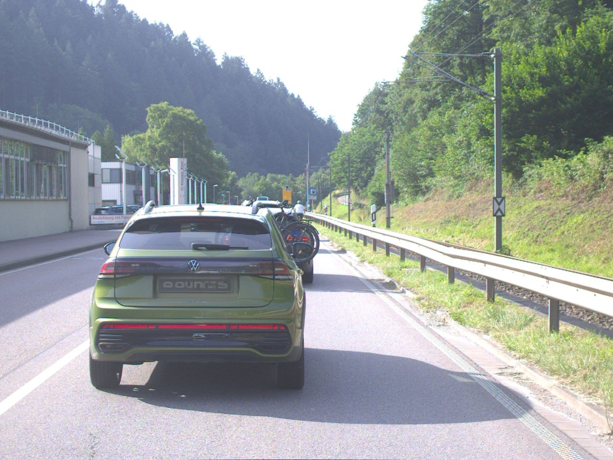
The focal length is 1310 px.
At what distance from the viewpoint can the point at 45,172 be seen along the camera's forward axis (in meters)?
50.7

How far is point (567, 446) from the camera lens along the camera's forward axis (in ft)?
27.5

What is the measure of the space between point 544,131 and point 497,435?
66.7 m

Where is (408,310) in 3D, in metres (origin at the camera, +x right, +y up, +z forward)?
(1.47, -1.15, 19.00)

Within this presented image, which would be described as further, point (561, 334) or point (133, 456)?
point (561, 334)

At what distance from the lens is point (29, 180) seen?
154ft

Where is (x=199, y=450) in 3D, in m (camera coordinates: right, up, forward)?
(-0.68, -1.38, 8.31)

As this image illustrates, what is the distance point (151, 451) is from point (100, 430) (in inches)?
34.2

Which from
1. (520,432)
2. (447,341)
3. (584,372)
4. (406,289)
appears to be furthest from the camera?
(406,289)

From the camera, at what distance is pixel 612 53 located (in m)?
73.1

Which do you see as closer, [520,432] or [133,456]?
[133,456]

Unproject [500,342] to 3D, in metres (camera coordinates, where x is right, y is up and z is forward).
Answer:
(2.07, -1.19, 14.09)

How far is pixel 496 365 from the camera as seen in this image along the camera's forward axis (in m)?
12.8

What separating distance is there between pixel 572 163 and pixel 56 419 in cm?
5806

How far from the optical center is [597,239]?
47972mm

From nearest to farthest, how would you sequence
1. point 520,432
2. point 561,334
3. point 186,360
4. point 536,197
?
point 520,432
point 186,360
point 561,334
point 536,197

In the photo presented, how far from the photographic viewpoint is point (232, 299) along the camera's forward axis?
9.56 meters

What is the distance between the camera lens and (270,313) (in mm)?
9606

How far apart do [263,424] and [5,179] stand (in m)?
36.1

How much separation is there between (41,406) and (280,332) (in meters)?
1.89

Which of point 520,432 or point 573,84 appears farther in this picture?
point 573,84

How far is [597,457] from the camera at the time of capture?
26.7 feet

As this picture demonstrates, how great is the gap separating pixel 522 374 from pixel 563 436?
10.5 feet
